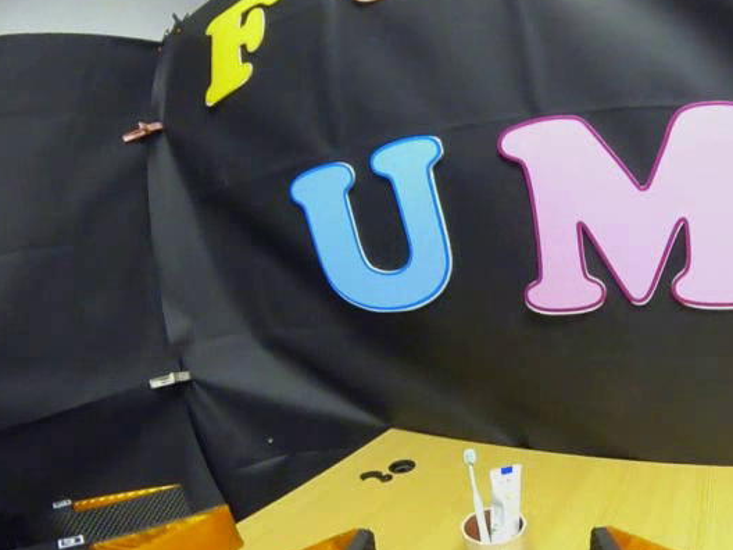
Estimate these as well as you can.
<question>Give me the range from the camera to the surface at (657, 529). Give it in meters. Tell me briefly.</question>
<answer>In camera coordinates, the surface at (657, 529) has a depth of 0.404 meters.</answer>
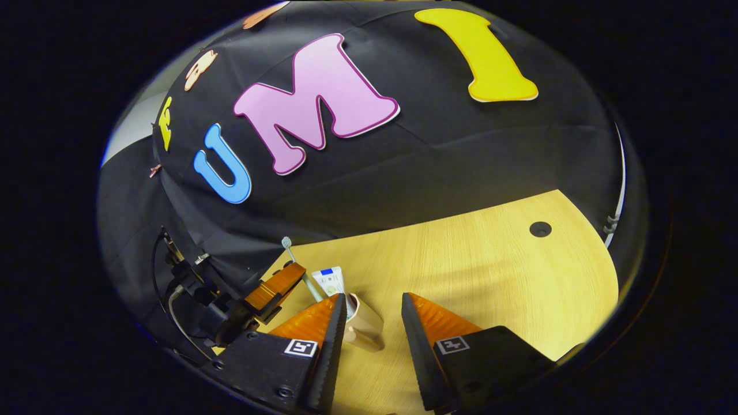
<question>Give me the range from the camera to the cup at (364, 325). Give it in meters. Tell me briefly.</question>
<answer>In camera coordinates, the cup at (364, 325) has a depth of 0.245 meters.</answer>
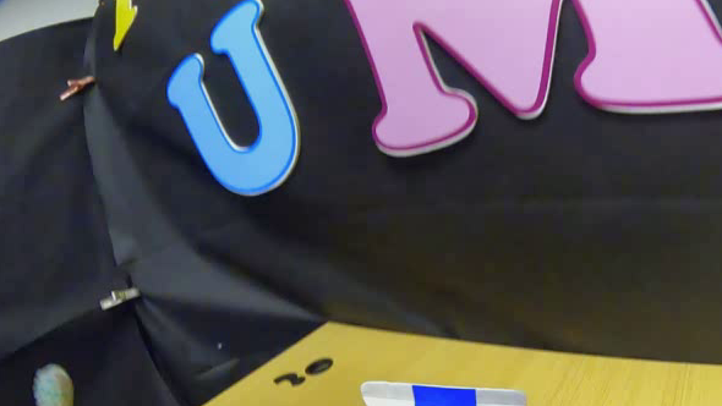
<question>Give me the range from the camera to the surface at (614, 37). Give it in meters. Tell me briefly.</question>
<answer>In camera coordinates, the surface at (614, 37) has a depth of 0.245 meters.</answer>
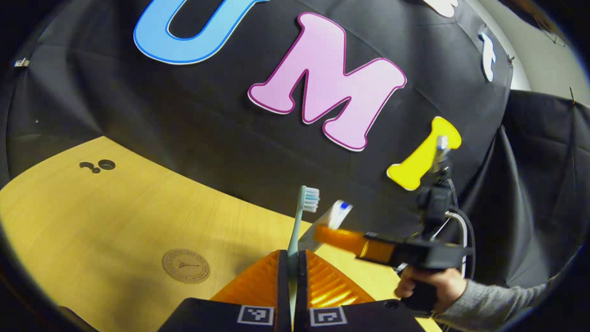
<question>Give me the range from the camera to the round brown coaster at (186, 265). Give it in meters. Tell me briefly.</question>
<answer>In camera coordinates, the round brown coaster at (186, 265) has a depth of 0.303 meters.</answer>
